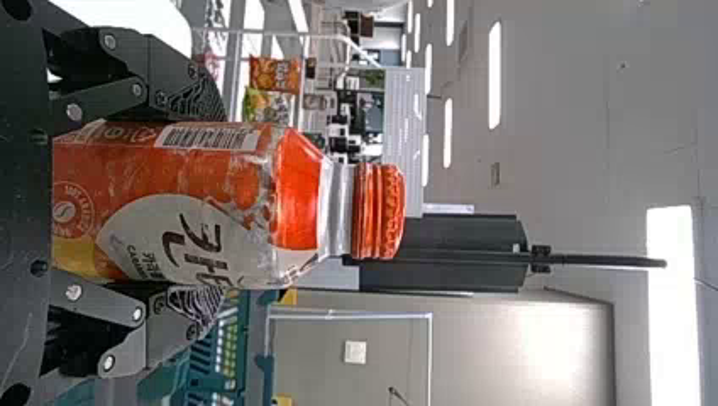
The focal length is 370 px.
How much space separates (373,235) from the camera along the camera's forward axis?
148 millimetres

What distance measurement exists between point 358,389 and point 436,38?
20.271ft

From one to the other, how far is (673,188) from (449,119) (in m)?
4.214

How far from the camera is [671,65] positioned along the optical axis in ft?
6.349

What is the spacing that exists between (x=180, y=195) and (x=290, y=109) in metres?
1.589

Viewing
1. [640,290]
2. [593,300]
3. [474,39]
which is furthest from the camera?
[474,39]

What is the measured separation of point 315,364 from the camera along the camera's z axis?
218.0 centimetres

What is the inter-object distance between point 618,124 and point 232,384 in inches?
104.09

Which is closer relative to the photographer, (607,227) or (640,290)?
(640,290)

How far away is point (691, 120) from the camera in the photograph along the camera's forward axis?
5.858ft

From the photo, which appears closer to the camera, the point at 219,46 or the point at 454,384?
the point at 454,384

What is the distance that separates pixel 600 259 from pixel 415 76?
1098 mm

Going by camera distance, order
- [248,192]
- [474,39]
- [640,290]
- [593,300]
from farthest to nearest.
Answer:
[474,39] → [593,300] → [640,290] → [248,192]

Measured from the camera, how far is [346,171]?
0.152m

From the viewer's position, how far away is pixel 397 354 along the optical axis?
2.172 m

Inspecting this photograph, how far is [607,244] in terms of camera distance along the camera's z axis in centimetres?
233.3

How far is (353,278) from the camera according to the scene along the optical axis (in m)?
2.218

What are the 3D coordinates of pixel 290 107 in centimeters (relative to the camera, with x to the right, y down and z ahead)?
(-30.9, -42.4, 164.7)

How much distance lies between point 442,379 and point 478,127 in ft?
11.444

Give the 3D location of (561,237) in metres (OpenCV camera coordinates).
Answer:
(1.570, 0.281, 2.833)

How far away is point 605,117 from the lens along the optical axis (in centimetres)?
243.1

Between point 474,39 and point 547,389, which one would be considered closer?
point 547,389

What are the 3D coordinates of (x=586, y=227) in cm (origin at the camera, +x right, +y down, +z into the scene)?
(159.1, 18.2, 254.6)
